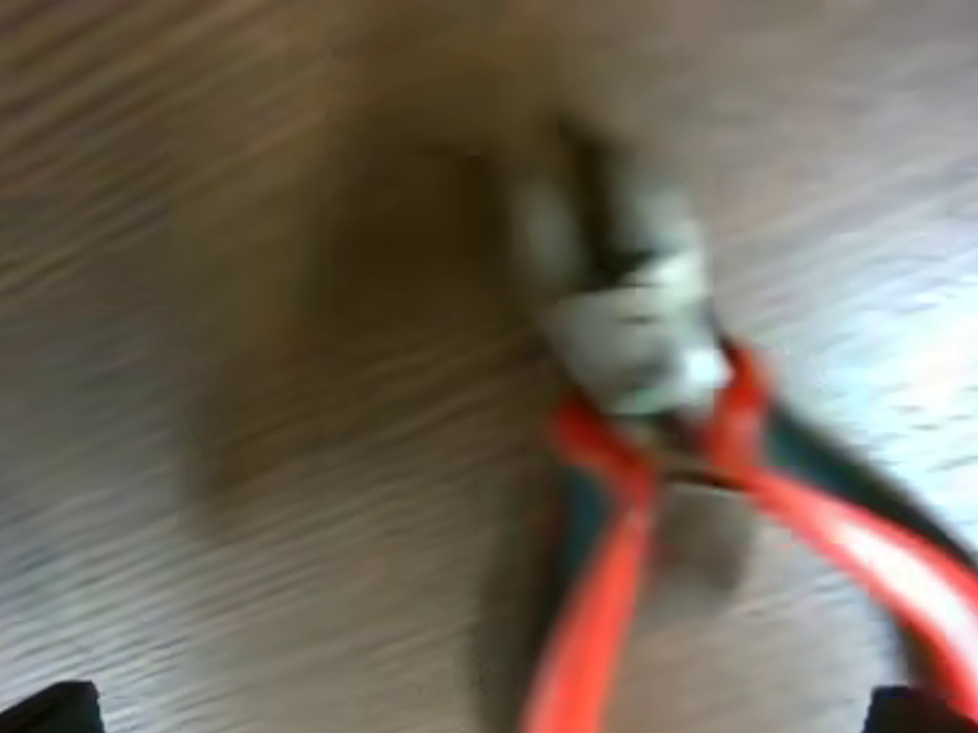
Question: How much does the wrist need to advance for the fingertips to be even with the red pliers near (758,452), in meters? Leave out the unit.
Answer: 0.01

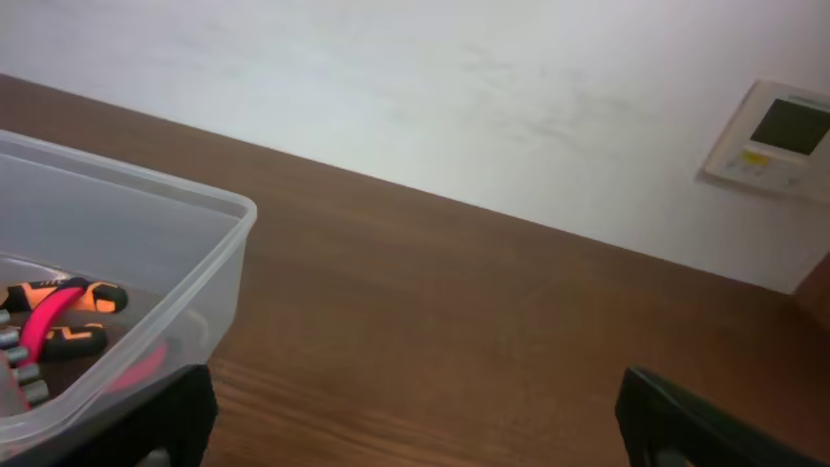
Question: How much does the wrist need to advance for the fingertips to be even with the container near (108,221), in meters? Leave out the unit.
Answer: 0.20

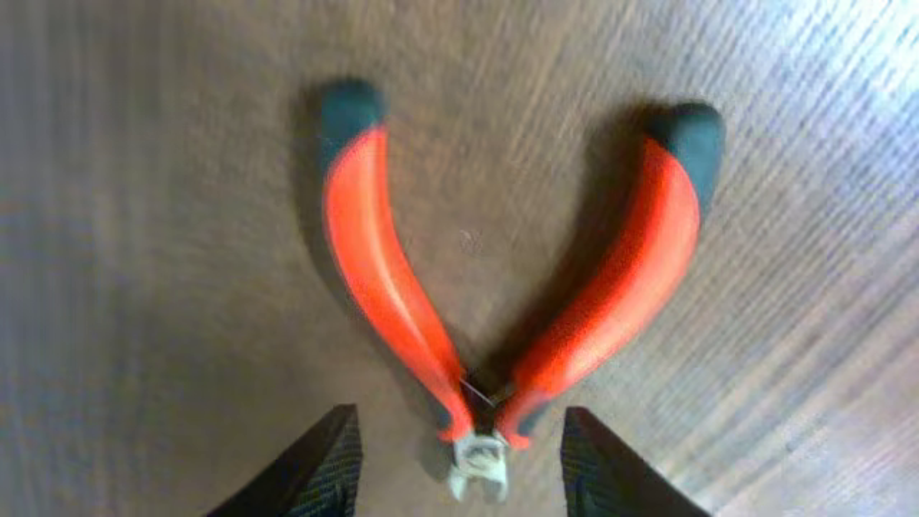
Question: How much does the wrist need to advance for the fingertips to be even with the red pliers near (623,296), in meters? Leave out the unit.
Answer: 0.01

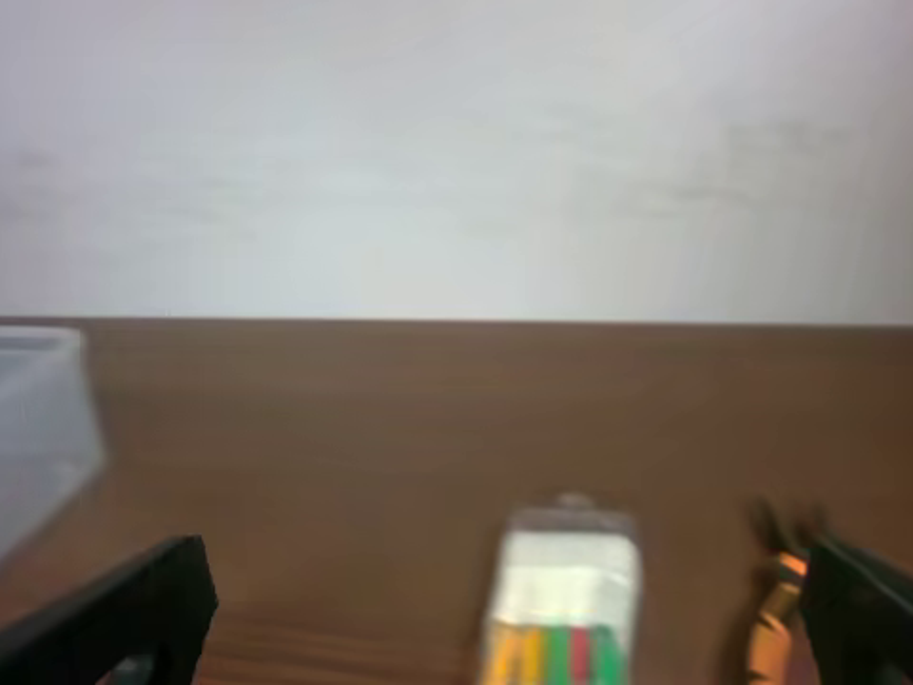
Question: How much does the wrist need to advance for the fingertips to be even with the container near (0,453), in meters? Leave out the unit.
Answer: 0.21

